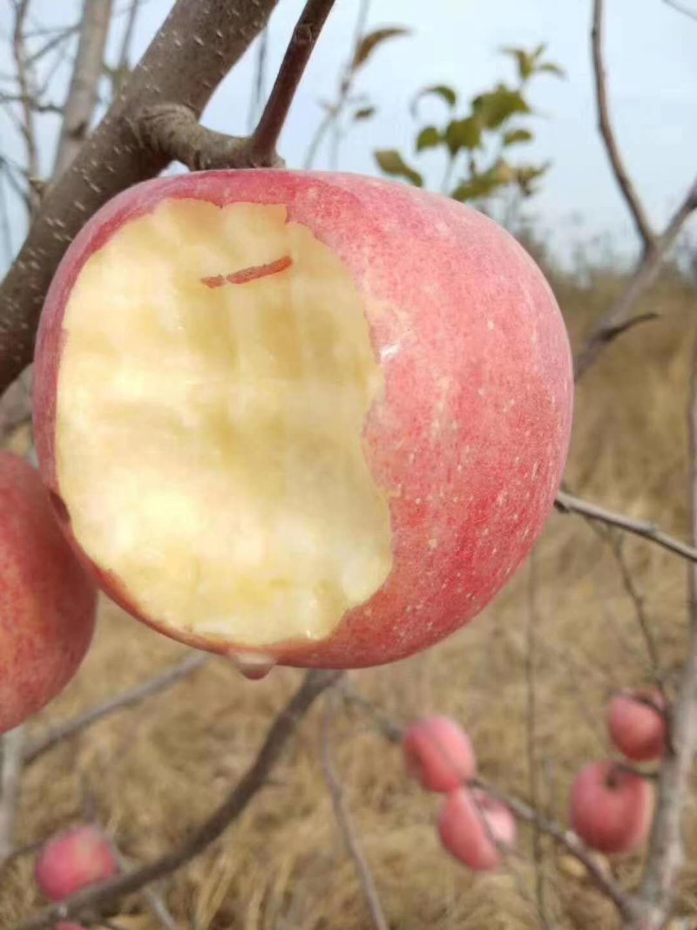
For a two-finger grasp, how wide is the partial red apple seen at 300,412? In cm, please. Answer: Approximately 8.4 cm
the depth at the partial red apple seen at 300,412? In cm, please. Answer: Approximately 21.6 cm
